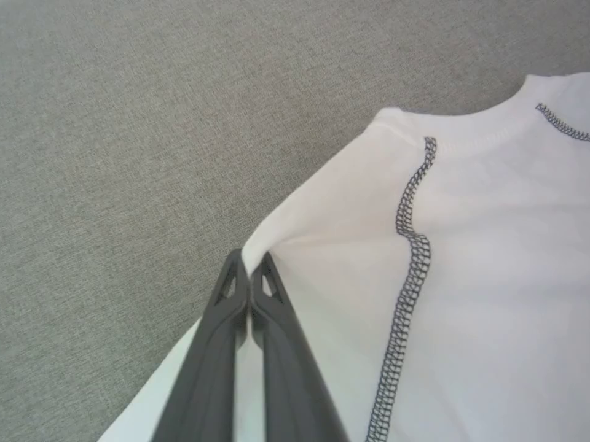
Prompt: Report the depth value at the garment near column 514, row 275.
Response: around 16 centimeters

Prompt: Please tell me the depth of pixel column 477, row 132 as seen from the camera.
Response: around 18 centimeters

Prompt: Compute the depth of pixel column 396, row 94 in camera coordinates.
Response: around 19 centimeters

